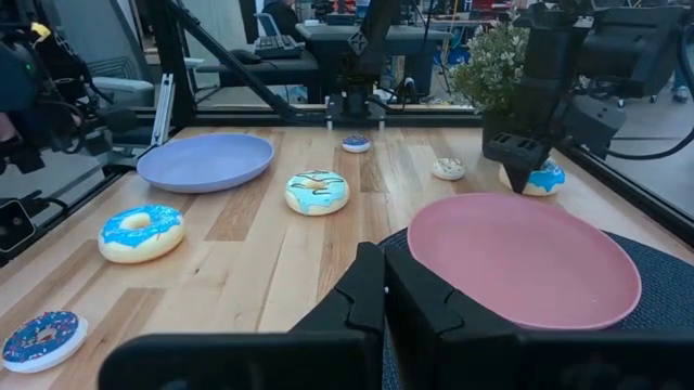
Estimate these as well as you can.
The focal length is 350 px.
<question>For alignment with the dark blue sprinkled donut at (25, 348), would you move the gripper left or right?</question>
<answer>left</answer>
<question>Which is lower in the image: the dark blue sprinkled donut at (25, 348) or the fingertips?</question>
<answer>The dark blue sprinkled donut at (25, 348) is lower in the image.</answer>
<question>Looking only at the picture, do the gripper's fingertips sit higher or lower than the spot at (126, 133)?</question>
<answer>In the picture, the gripper's fingertips appear lower than the spot at (126, 133).</answer>
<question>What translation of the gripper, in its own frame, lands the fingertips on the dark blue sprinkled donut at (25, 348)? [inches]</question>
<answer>Measured from the fingertips in the gripper's frame, the dark blue sprinkled donut at (25, 348) lies 9 in to the left, 5 in down and 4 in forward.</answer>
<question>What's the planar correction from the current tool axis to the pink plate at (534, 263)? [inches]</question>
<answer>To line the gripper up with the pink plate at (534, 263) in its own frame, it should move 7 in to the right and 5 in down.</answer>
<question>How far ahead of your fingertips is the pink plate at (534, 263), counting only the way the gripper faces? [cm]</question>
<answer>20 cm along the approach axis.</answer>
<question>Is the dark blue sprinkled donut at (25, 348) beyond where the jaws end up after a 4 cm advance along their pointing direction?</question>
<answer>yes</answer>
